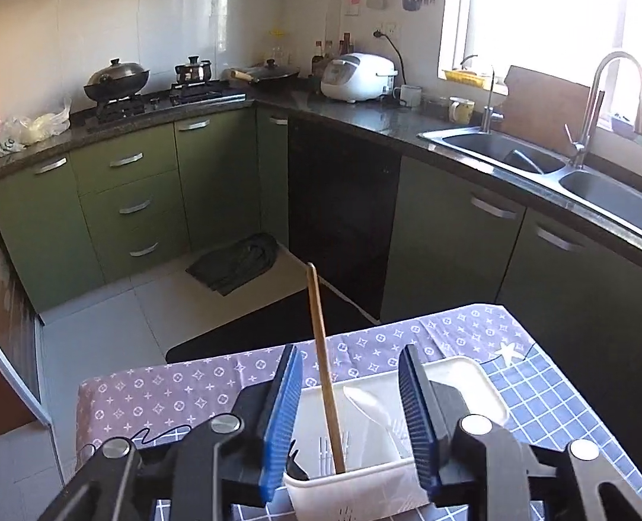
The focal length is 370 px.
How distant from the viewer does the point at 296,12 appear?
1784 millimetres

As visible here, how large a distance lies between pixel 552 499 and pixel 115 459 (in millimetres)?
100

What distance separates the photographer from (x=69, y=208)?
1253 mm

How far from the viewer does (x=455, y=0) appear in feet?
3.94

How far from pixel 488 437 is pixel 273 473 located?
0.163 feet

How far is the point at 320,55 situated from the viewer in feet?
5.50

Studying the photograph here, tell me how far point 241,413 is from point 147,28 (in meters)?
2.09

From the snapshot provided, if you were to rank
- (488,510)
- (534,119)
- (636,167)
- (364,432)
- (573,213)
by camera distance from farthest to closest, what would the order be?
(534,119) > (636,167) > (573,213) > (364,432) > (488,510)

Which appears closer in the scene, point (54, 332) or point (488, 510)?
point (488, 510)

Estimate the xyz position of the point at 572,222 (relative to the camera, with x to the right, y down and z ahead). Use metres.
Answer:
(0.535, -0.084, 0.645)

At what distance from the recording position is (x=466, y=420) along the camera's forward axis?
2.98 inches

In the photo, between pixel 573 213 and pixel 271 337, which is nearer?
pixel 573 213

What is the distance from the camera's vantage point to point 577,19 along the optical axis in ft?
2.86

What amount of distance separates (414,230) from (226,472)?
3.446 feet

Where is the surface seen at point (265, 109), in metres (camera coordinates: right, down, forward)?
(-0.251, -0.665, 1.508)

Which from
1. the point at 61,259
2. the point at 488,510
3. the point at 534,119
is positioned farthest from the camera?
the point at 61,259

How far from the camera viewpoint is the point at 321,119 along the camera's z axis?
1.23 metres

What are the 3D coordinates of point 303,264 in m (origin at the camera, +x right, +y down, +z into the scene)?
(-0.086, 0.019, 1.818)

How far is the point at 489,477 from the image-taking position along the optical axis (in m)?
0.06

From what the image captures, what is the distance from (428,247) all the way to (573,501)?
1.03 m

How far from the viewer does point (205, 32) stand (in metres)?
1.69

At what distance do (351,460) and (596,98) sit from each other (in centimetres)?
118.1

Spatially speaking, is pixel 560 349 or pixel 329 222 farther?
pixel 329 222
